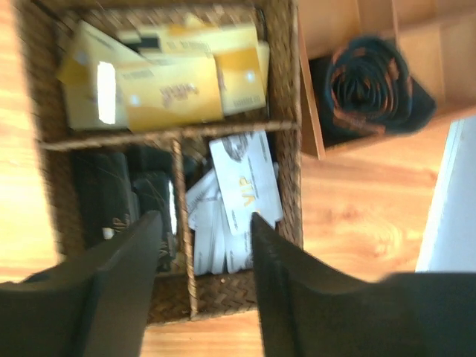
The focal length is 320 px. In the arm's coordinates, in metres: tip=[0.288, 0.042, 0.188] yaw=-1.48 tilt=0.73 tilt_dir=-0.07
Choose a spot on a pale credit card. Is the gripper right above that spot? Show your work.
Pale credit card: pixel (240, 152)
Spot straight below the gripper: (185, 173)
Offset right in the image ≈ 0.048 m
Offset up in the image ≈ 0.021 m
Image right, in the arm's axes = (cos(yaw), sin(yaw)) = (cos(-1.48), sin(-1.48)) = (0.091, -0.996)
Image up, in the arm's axes = (-sin(yaw), cos(yaw)) = (0.996, 0.091)
Move = offset right * image right + offset up * image up = 0.048 * (0.091, -0.996) + 0.021 * (0.996, 0.091) = (0.025, -0.046) m
Target = tip + move = (0.288, 0.042) + (0.025, -0.046) = (0.313, -0.004) m
Distance to move = sqrt(0.025^2 + (-0.046)^2) = 0.052 m
Lined up (within 0.02 m)? 0.052 >= 0.02, so no
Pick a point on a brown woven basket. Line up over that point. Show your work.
Brown woven basket: pixel (111, 15)
Spot straight below the gripper: (185, 173)
Offset right in the image ≈ -0.062 m
Offset up in the image ≈ 0.141 m
Image right, in the arm's axes = (cos(yaw), sin(yaw)) = (cos(-1.48), sin(-1.48)) = (0.091, -0.996)
Image up, in the arm's axes = (-sin(yaw), cos(yaw)) = (0.996, 0.091)
Move = offset right * image right + offset up * image up = -0.062 * (0.091, -0.996) + 0.141 * (0.996, 0.091) = (0.135, 0.075) m
Target = tip + move = (0.288, 0.042) + (0.135, 0.075) = (0.423, 0.117) m
Distance to move = sqrt(0.135^2 + 0.075^2) = 0.154 m
Lined up to begin with (within 0.02 m)? 0.154 >= 0.02, so no
